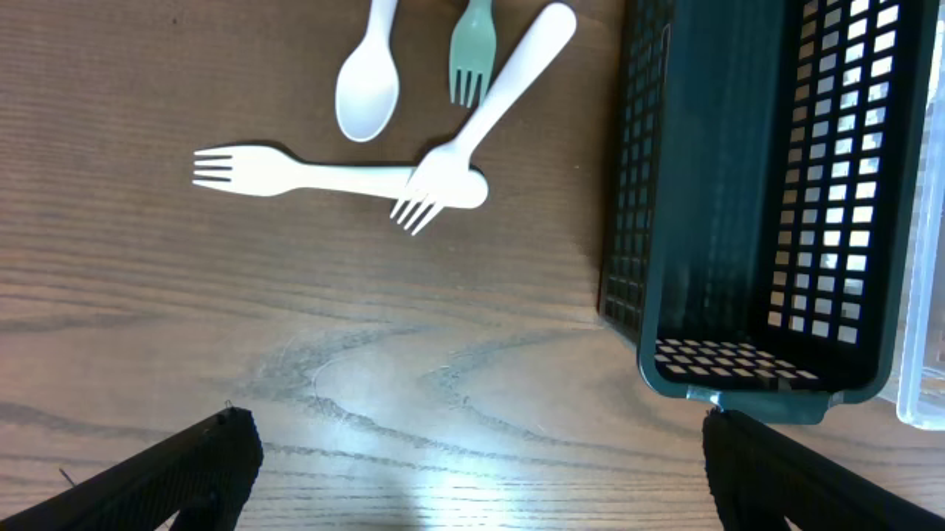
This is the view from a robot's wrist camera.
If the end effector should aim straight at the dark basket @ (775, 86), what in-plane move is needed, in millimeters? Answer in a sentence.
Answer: The end effector points straight at the dark basket after shifting 188 millimeters right and 43 millimeters up.
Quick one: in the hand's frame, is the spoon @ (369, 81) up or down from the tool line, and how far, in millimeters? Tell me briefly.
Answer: You'd move 48 millimeters up.
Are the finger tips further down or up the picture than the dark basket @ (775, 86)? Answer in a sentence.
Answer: The finger tips are further down in the picture.
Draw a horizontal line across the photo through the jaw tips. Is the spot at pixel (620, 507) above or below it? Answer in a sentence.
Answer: In the photo, the spot at pixel (620, 507) is below the jaw tips.
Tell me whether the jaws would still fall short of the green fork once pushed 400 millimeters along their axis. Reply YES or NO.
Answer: NO
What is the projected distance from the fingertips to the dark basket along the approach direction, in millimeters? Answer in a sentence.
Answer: The remaining forward travel before the fingers are even with the dark basket is 247 millimeters.
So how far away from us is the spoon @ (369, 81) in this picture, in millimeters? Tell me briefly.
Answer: Measured from the camera, the spoon @ (369, 81) is 259 millimeters away.
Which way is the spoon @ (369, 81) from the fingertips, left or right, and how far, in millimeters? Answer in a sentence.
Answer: The arm's lateral step to align the jaws with the spoon @ (369, 81) is 57 millimeters left.
